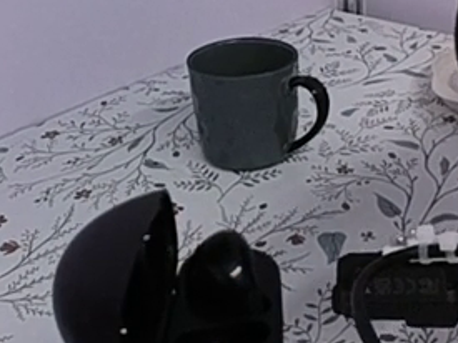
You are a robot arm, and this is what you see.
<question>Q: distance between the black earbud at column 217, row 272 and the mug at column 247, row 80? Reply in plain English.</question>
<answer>That's roughly 324mm.</answer>
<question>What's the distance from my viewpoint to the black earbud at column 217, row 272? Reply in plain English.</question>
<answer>The depth is 99mm.</answer>
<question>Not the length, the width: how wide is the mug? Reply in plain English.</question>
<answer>I'd put it at 106mm.</answer>
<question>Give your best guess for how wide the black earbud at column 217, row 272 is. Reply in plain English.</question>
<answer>I'd put it at 12mm.</answer>
